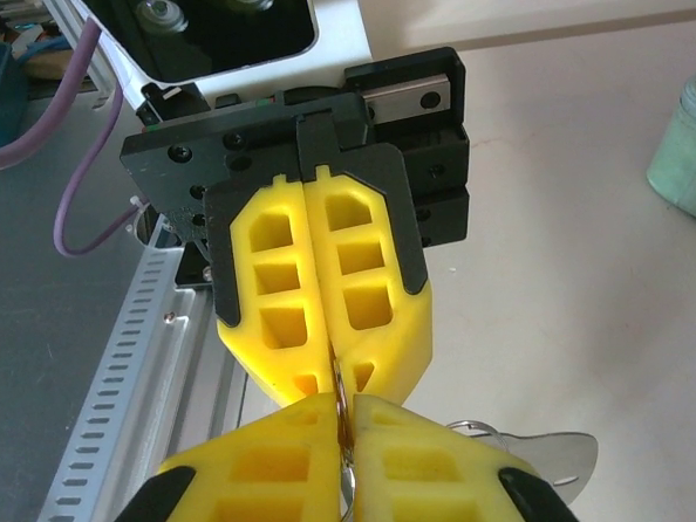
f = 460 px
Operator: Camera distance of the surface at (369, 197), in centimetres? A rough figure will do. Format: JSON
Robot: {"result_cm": 11}
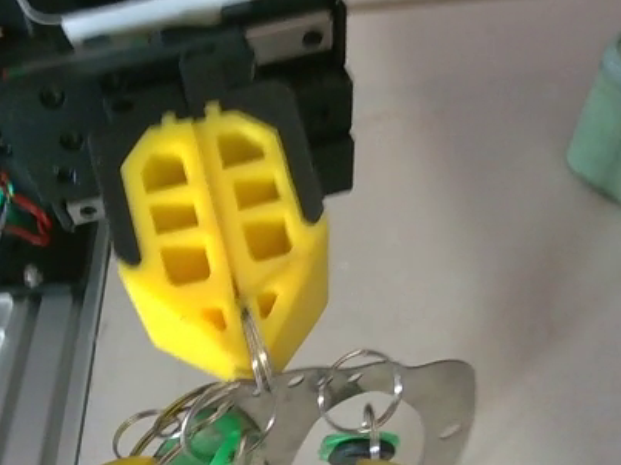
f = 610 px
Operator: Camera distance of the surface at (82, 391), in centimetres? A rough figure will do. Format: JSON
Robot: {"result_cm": 34}
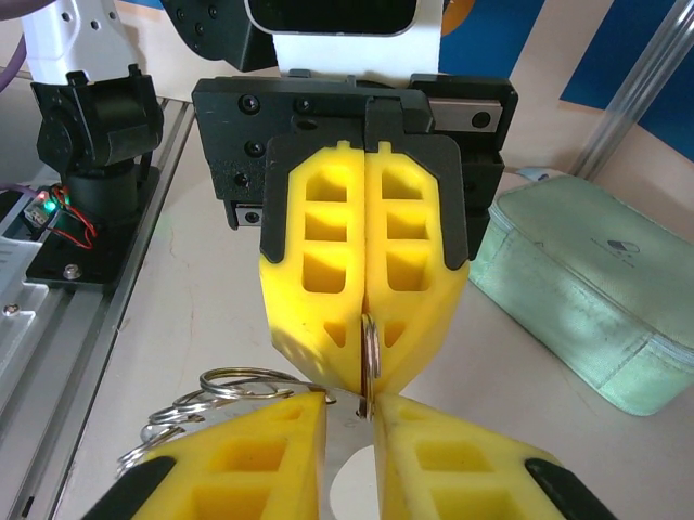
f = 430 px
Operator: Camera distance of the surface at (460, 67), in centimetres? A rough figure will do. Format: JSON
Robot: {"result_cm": 68}
